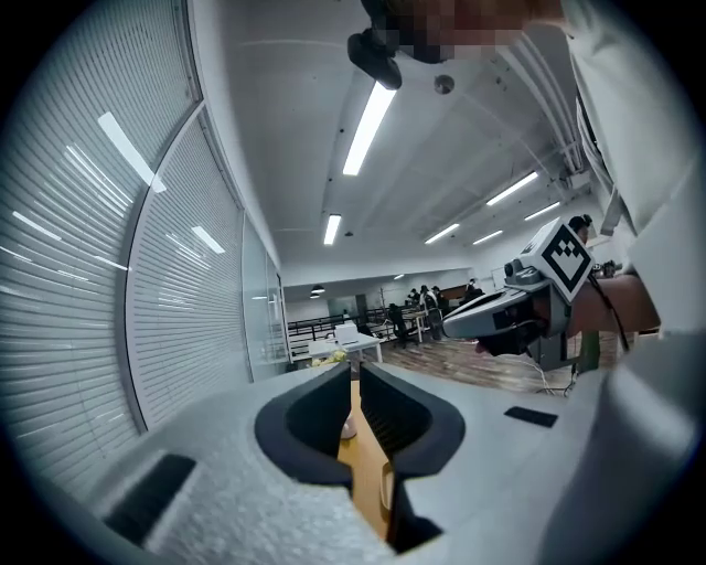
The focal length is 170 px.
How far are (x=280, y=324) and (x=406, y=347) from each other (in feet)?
10.297

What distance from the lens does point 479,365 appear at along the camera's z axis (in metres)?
2.071

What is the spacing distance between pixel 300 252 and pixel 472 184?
4.931 meters

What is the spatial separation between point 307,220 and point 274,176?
5.055ft

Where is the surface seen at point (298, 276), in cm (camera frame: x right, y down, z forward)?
(-156.5, -18.6, 459.0)

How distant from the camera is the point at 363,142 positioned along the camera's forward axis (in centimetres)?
143.5

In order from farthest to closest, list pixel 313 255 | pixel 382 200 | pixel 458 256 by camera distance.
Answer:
1. pixel 458 256
2. pixel 313 255
3. pixel 382 200

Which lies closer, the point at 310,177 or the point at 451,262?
the point at 310,177

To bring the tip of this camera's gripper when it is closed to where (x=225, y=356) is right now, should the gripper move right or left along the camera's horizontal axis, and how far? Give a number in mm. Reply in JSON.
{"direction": "left", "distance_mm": 798}

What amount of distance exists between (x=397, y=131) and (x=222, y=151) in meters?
2.474

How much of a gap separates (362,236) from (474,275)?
4.868 meters

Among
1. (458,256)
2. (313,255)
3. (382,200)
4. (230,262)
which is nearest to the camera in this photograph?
(230,262)

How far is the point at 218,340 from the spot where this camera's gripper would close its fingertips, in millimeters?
1094

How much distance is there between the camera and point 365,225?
4.854m

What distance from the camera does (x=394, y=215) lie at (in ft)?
14.709

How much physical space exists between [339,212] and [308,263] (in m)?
1.689

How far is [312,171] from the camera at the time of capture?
2.529 metres

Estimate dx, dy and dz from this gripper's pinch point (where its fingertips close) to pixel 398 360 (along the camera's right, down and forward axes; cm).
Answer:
(95.0, 159.0, 317.6)

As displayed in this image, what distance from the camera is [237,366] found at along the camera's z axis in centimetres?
96.6

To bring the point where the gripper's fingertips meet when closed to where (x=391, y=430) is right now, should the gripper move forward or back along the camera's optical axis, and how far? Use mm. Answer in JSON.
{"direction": "back", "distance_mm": 39}

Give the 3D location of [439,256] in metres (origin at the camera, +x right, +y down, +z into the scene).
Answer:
(3.244, -0.999, 5.843)

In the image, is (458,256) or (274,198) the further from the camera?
(458,256)

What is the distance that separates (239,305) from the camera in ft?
3.994

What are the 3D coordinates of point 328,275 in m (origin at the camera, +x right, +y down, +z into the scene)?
(-0.744, -0.225, 4.838)

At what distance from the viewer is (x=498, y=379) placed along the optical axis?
5.087ft

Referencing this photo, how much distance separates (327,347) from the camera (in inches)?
92.16

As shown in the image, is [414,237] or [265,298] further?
[414,237]
